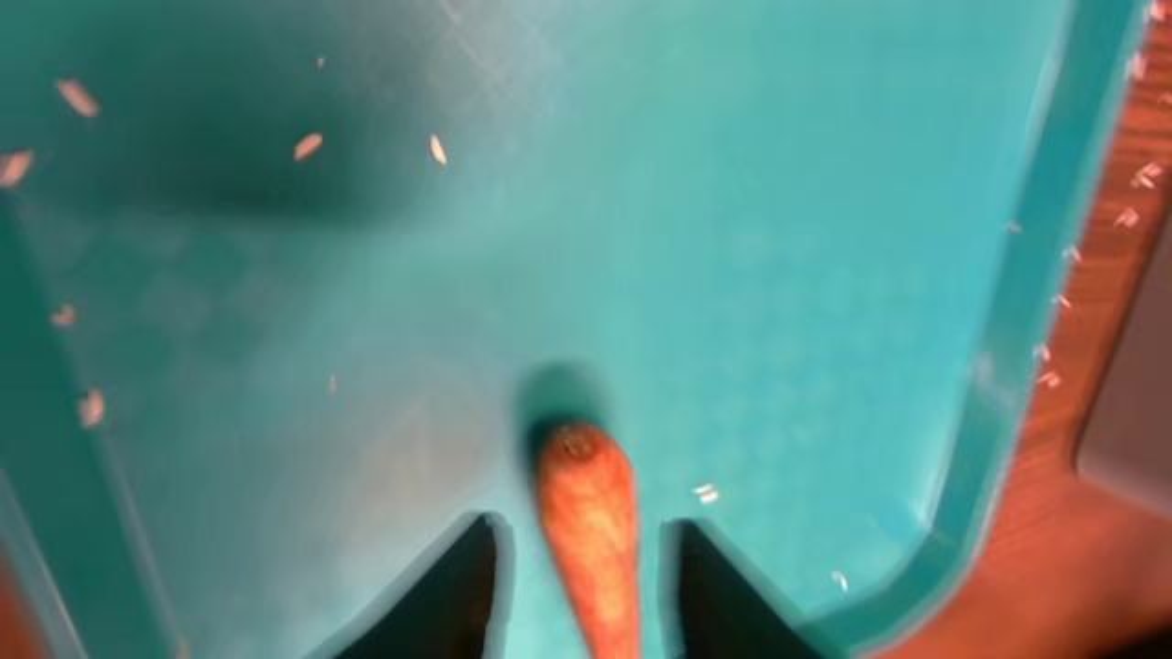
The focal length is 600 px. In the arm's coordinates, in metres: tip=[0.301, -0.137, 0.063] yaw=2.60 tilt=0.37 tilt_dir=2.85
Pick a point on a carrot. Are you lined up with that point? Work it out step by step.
Carrot: pixel (588, 509)
Going straight down, the gripper lands at: (489, 368)
Gap right in the image ≈ 0.019 m
Gap up in the image ≈ -0.032 m
Image right, in the arm's axes = (cos(yaw), sin(yaw)) = (cos(2.60), sin(2.60)) = (-0.857, 0.516)
Image up, in the arm's axes = (-sin(yaw), cos(yaw)) = (-0.516, -0.857)
Move = gap right · image right + gap up · image up = 0.019 · (-0.857, 0.516) + (-0.032) · (-0.516, -0.857) = (0.000, 0.037) m
Goal = tip + move = (0.301, -0.137) + (0.000, 0.037) = (0.301, -0.100) m
Length of the move = √(0.000² + 0.037²) = 0.037 m
Lined up (within 0.02 m)? 0.037 ≥ 0.02, so no
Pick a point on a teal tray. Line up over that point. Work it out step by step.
Teal tray: pixel (726, 244)
Going straight down, the gripper lands at: (489, 368)
Gap right in the image ≈ 0.069 m
Gap up in the image ≈ 0.029 m
Image right, in the arm's axes = (cos(yaw), sin(yaw)) = (cos(2.60), sin(2.60)) = (-0.857, 0.516)
Image up, in the arm's axes = (-sin(yaw), cos(yaw)) = (-0.516, -0.857)
Move = gap right · image right + gap up · image up = 0.069 · (-0.857, 0.516) + 0.029 · (-0.516, -0.857) = (-0.074, 0.011) m
Goal = tip + move = (0.301, -0.137) + (-0.074, 0.011) = (0.227, -0.126) m
Length of the move = √((-0.074)² + 0.011²) = 0.075 m
Lined up already (within 0.02 m)? 0.075 ≥ 0.02, so no
